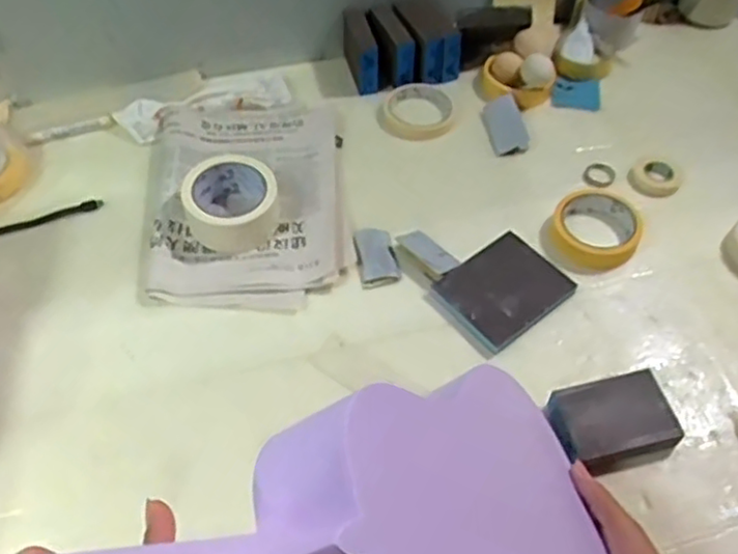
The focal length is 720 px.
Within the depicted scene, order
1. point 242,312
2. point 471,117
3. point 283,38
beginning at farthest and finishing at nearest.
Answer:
point 283,38 > point 471,117 > point 242,312

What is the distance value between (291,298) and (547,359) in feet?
0.842

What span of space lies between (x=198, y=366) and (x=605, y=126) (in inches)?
20.21

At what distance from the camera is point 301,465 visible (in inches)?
13.70

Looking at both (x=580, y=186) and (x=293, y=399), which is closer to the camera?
(x=293, y=399)

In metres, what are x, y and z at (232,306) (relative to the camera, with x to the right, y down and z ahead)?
(-0.135, 0.029, 0.719)

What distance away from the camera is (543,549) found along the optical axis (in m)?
0.475

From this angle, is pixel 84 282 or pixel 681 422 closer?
pixel 681 422

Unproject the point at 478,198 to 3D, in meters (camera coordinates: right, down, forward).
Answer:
(0.122, -0.087, 0.806)

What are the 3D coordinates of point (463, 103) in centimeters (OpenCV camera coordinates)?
(11.1, -20.3, 84.7)

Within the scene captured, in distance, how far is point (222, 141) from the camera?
85.9cm

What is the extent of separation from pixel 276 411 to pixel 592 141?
458 mm

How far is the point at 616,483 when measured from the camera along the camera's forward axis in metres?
0.616

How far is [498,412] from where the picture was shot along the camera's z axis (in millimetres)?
490

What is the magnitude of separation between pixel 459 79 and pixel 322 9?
1.009 ft

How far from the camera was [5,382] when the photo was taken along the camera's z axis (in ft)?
2.227

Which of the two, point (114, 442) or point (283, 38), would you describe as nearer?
point (114, 442)

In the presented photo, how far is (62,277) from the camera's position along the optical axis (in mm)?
748

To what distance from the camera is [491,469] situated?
18.71 inches

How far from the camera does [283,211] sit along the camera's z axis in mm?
786

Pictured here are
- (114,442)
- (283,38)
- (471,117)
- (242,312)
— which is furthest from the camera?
(283,38)

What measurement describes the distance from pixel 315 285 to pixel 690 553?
0.409 meters

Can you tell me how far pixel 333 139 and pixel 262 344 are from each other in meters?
0.290
